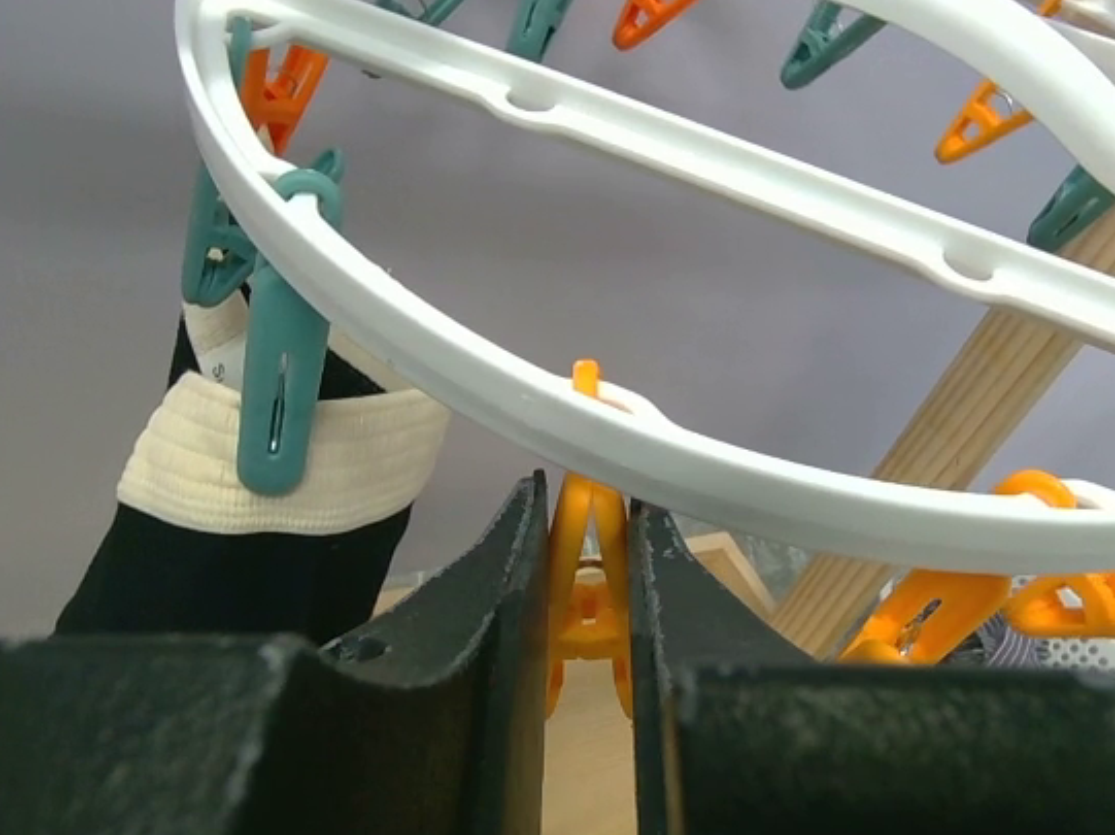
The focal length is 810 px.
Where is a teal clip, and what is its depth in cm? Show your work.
Location: (827, 40)
Edge pixels: (808, 19), (839, 60)
Apparent size = sqrt((839 - 808)**2 + (60 - 19)**2) = 51 px
Actual size ~ 1.9 cm
Distance = focal length * actual size / apparent size = 810 * 1.9 / 51 = 30.2 cm
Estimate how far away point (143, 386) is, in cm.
40.8
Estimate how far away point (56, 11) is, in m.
0.291
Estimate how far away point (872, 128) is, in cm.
54.7
